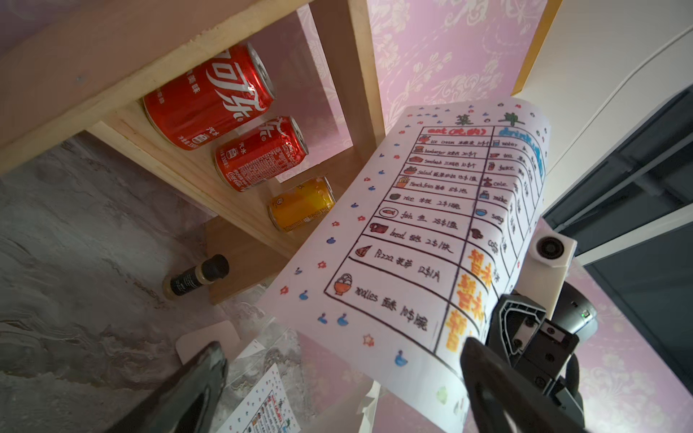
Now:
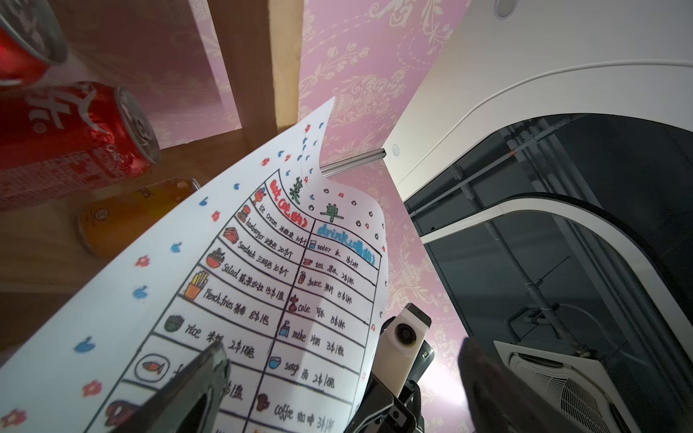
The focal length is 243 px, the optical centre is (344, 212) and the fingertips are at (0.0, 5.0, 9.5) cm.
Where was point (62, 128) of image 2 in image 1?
[271, 137]
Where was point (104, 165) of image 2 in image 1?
[286, 154]
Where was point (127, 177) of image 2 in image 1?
[295, 162]
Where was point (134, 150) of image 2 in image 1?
[298, 144]
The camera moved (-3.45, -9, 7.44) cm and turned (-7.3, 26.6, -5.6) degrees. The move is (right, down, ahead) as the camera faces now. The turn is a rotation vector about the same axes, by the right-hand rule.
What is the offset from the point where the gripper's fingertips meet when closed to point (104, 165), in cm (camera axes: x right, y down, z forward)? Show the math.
In image 1: (286, 154)
Lens distortion: small
Without the rotation = (286, 154) rotated by (7.3, -26.6, 5.6) degrees = (143, 85)
Parallax in y = 85 - 165 = -80 px
Pixels from centre = 85 - 212 = -127 px
Depth = (focal length * move down - pixels from centre * move ahead) / parallax = (243 * (-9) - (-127) * 7.44) / (-80) = (-2187 - (-944.88)) / (-80) = -1242.12 / (-80) = 15.5 cm
Right of the camera ~ -15.3 cm
Down from the camera ~ -2.8 cm
From the fingertips = (right, down, depth) - fingertips = (-15.3, -2.8, 15.5) - (0.0, 5.0, 9.5) = (-15.3, -7.8, 6.0) cm
Would the fingertips close on that exact spot? no
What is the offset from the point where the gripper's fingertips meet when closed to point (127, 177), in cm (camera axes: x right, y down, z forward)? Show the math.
In image 1: (295, 162)
Lens distortion: small
Without the rotation = (295, 162) rotated by (7.3, -26.6, 5.6) degrees = (158, 99)
Parallax in y = 99 - 177 = -78 px
Pixels from centre = 99 - 212 = -113 px
Depth = (focal length * move down - pixels from centre * move ahead) / parallax = (243 * (-9) - (-113) * 7.44) / (-78) = (-2187 - (-840.72)) / (-78) = -1346.28 / (-78) = 17.3 cm
Right of the camera = (x - centre x) * depth / focal length = (127 - 344) * 17.3 / 243 = -15.4 cm
Down from the camera = (y - centre y) * depth / focal length = (177 - 212) * 17.3 / 243 = -2.5 cm
From the fingertips = (right, down, depth) - fingertips = (-15.4, -2.5, 17.3) - (0.0, 5.0, 9.5) = (-15.4, -7.5, 7.8) cm
Would the fingertips close on that exact spot? no
